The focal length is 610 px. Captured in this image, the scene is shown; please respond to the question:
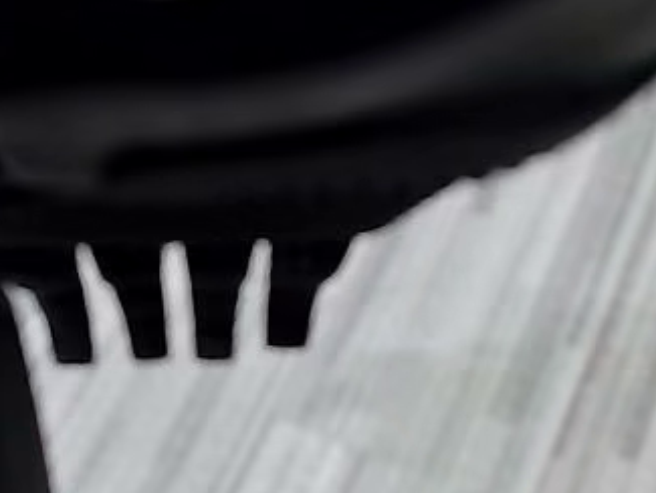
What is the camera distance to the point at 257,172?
65 mm

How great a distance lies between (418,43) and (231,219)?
0.028 meters

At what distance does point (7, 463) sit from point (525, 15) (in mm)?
64

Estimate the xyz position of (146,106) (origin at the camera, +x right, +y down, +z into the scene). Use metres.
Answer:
(-0.016, -0.012, 0.053)

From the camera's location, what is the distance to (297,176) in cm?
6.8

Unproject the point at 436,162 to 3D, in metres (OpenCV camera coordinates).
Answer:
(0.011, -0.008, 0.068)

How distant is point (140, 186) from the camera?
0.063m

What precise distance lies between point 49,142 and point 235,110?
17mm

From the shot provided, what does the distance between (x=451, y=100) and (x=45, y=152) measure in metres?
0.037

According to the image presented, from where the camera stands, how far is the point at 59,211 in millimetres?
65

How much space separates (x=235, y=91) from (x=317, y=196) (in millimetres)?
21

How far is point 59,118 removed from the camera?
0.052 m

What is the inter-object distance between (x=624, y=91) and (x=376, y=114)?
2.5cm

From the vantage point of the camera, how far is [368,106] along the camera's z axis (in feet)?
0.195

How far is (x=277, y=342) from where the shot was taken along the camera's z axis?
14.8 cm

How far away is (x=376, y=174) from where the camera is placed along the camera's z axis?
0.069m

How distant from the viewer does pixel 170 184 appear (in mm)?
64

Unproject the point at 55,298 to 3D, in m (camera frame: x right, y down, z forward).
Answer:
(-0.048, 0.008, 0.102)
